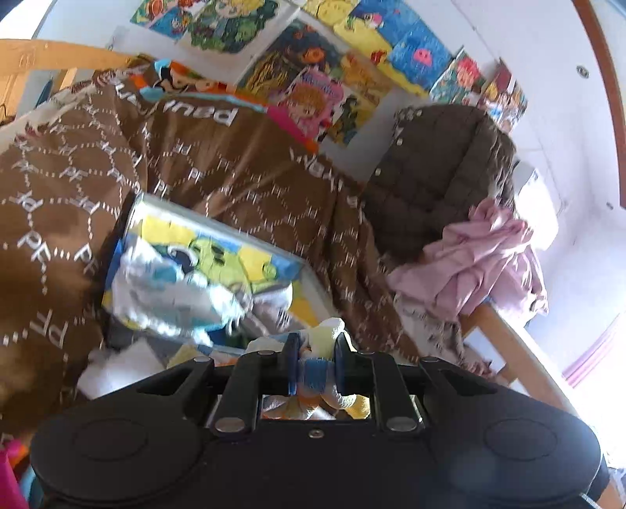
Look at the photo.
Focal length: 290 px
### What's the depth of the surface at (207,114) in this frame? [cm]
Its depth is about 59.3 cm.

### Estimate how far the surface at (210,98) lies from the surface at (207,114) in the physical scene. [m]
Roughly 0.096 m.

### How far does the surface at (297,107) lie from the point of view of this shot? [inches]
I'd say 40.7 in.

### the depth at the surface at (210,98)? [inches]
Depth: 25.1 in.

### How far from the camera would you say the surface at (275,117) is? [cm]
About 72.7 cm from the camera.

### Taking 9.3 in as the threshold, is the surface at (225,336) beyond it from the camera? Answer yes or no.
Yes.

